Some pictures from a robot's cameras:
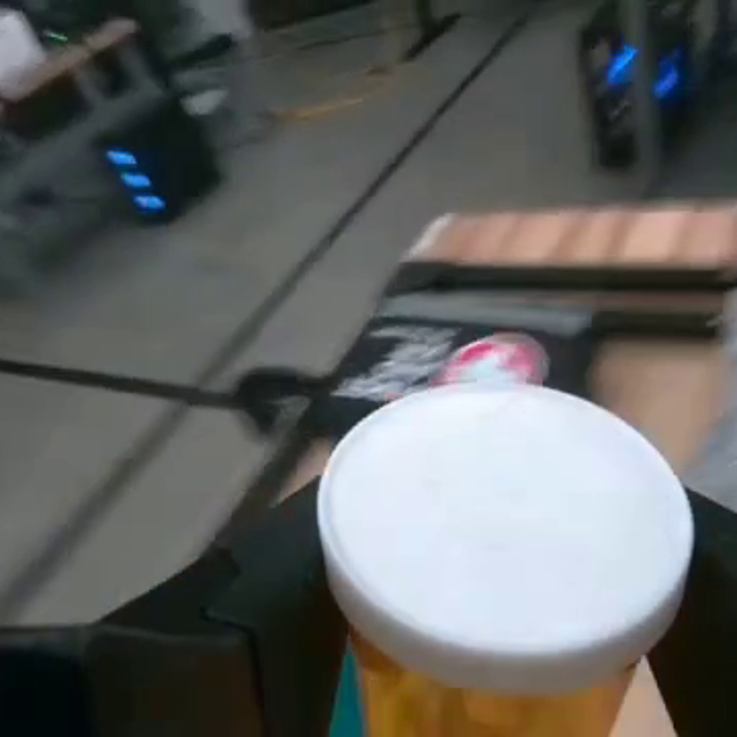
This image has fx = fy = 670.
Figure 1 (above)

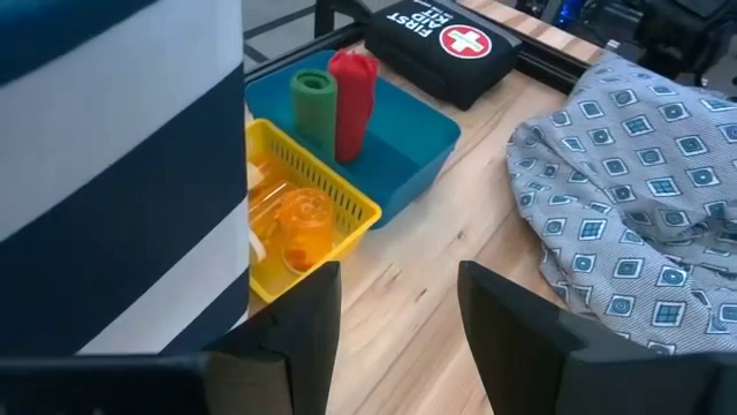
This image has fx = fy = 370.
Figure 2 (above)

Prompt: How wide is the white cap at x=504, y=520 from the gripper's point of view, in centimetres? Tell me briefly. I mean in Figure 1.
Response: The estimated width of the white cap at x=504, y=520 is 4.2 cm.

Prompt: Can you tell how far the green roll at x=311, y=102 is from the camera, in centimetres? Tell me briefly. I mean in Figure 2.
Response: From the lens, the green roll at x=311, y=102 is about 30.9 cm away.

